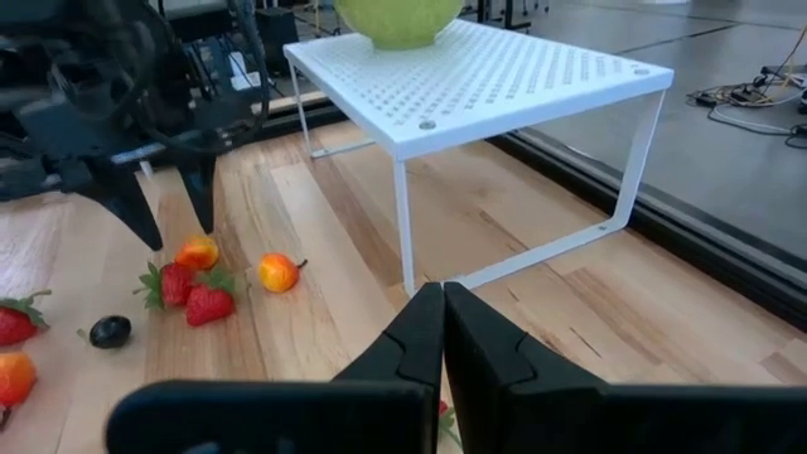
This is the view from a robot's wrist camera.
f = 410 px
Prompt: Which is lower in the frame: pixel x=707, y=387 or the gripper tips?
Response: pixel x=707, y=387

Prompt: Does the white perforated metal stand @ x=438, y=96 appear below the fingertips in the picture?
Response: no

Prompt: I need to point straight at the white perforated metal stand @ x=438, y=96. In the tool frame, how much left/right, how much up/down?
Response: 0.4 inches right / 1.6 inches up

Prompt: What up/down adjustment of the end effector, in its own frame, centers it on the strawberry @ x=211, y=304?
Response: 4.1 inches down

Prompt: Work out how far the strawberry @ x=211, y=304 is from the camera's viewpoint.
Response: 11.9 inches

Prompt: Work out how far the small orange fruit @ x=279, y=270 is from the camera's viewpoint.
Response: 12.9 inches

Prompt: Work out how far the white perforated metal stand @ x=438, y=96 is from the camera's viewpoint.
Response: 11.2 inches

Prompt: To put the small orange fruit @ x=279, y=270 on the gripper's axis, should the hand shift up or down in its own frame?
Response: down

